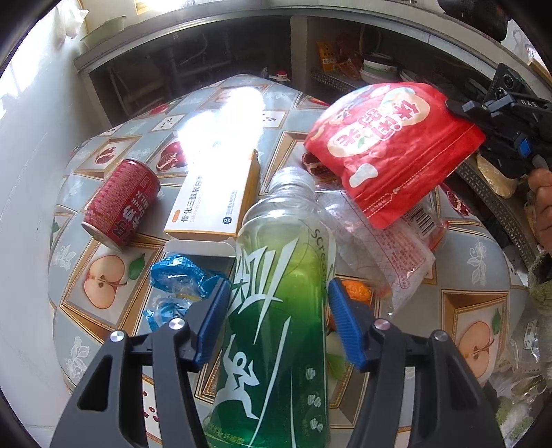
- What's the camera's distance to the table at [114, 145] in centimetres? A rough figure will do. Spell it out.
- Thirty-two centimetres
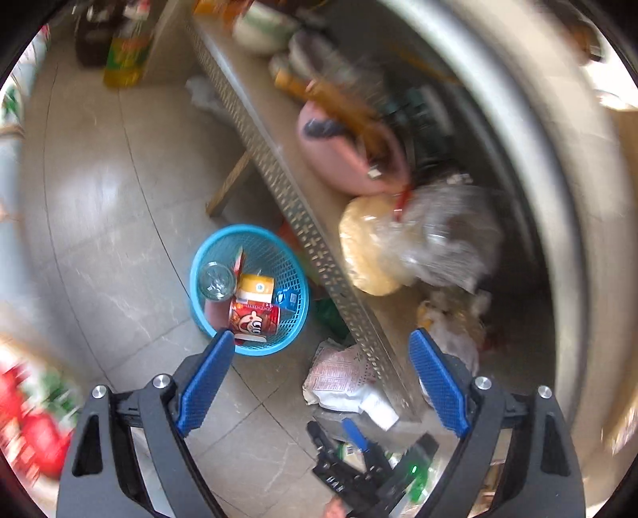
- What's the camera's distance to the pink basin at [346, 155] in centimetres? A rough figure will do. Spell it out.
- Thirty-three centimetres
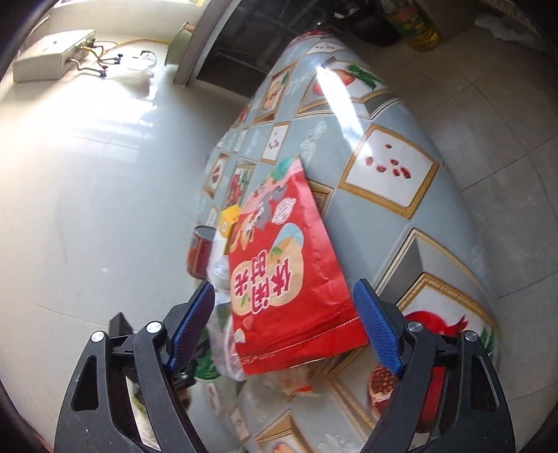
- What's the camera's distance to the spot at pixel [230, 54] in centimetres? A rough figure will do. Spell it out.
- One hundred two centimetres
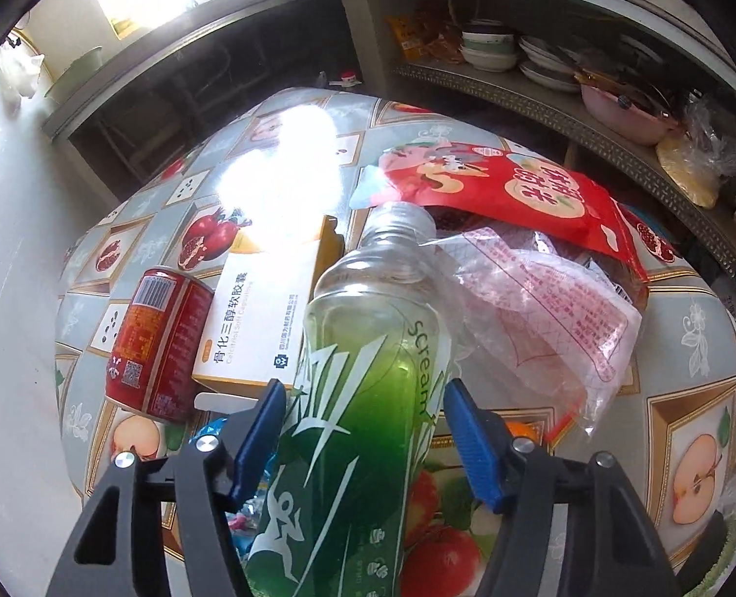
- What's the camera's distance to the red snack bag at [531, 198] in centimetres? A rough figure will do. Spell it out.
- Fifteen centimetres
